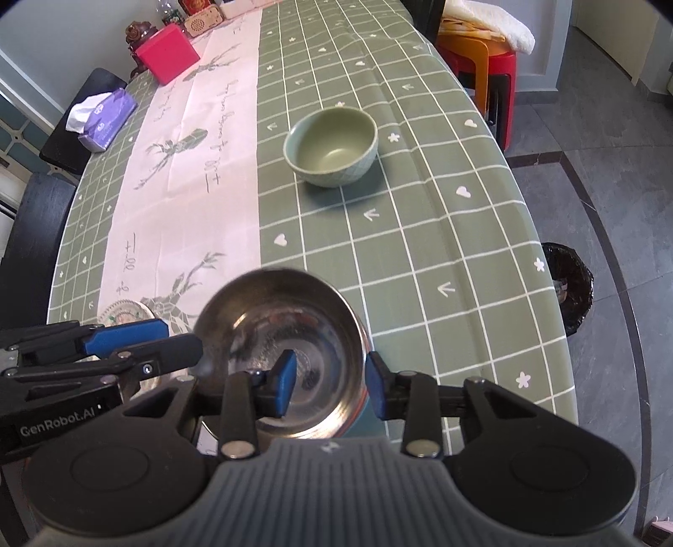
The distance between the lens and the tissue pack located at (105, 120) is 54 cm.
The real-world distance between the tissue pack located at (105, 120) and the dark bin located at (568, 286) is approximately 131 cm.
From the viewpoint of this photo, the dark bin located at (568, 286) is 72 cm away.
